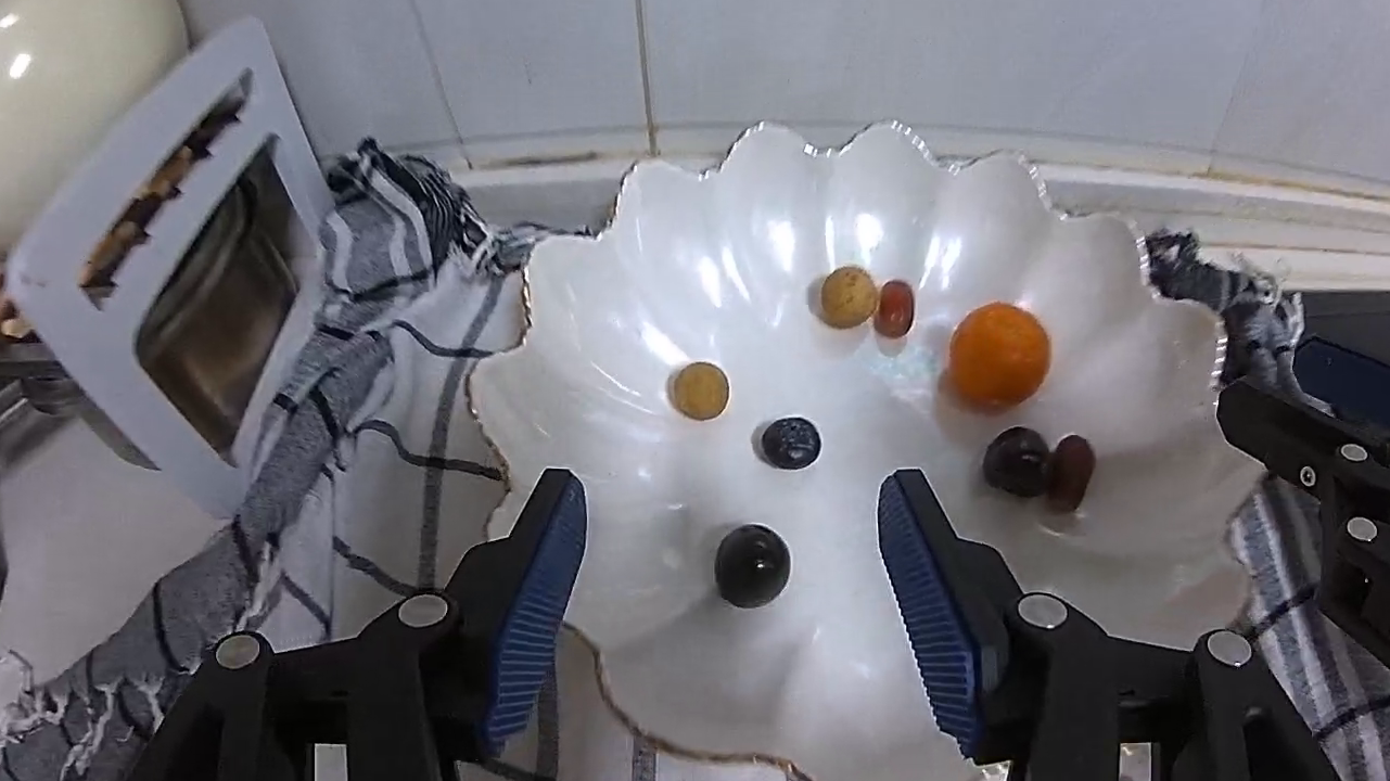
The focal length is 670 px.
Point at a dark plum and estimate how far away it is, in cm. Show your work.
Location: (753, 564)
Edge pixels: (714, 566), (790, 566)
Size in pixels = 790 - 714 = 76 px
Real size ≈ 2.6 cm
Distance = focal length × real size / size in pixels = 670 × 2.6 / 76 = 22.9 cm
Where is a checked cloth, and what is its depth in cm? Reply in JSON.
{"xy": [393, 445], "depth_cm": 26.2}
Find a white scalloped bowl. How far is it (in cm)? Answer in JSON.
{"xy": [632, 271], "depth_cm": 28.1}
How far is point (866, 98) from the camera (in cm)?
32.4
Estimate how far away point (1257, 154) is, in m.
0.331
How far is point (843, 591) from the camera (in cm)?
22.7
